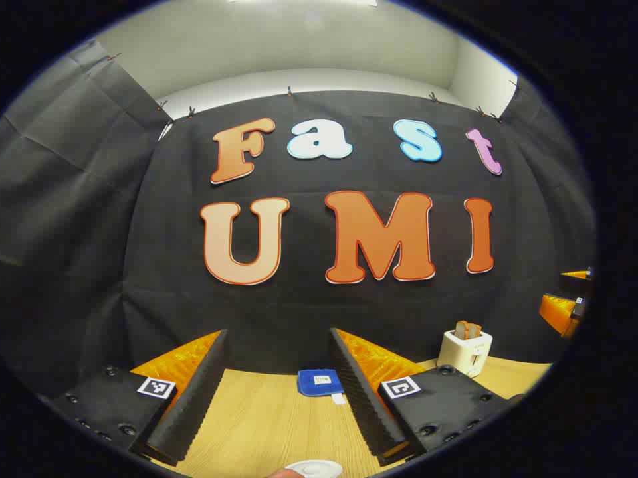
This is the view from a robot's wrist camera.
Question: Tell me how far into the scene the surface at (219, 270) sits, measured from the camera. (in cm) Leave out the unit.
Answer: 62.6

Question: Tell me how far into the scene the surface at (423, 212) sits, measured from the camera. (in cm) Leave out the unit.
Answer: 64.1

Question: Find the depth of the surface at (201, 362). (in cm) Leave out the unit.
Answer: 8.4

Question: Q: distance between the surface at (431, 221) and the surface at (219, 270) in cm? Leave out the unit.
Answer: 71.8

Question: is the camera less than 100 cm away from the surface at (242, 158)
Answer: yes

